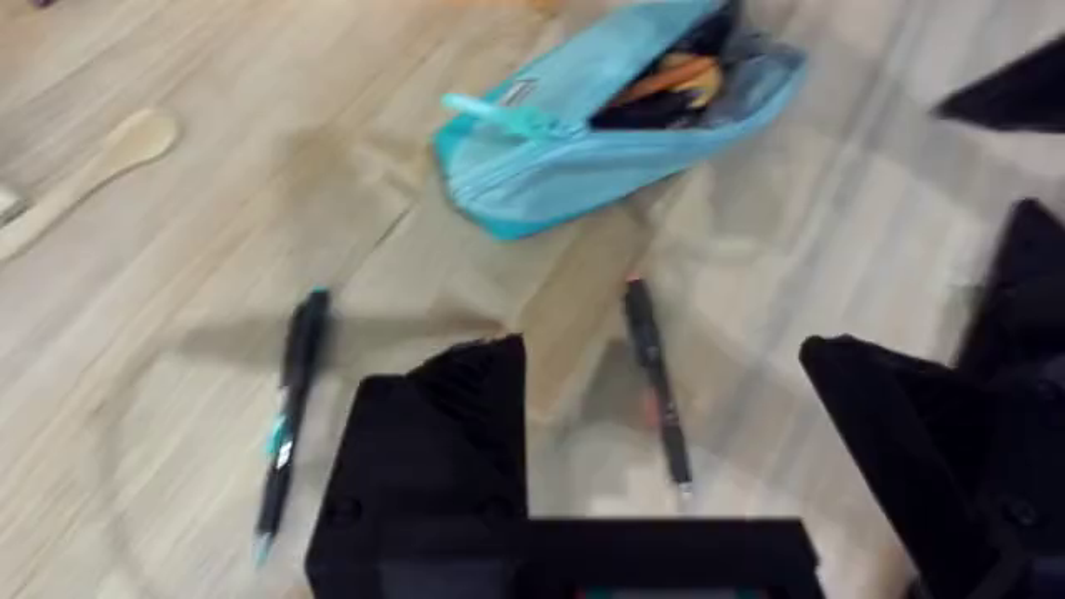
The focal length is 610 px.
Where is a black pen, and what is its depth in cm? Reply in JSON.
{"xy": [308, 325], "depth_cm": 32.1}
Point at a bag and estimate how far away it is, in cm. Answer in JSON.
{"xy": [534, 167], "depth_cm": 29.4}
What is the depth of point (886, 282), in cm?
44.8
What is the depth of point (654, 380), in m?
0.373
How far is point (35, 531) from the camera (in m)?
0.282
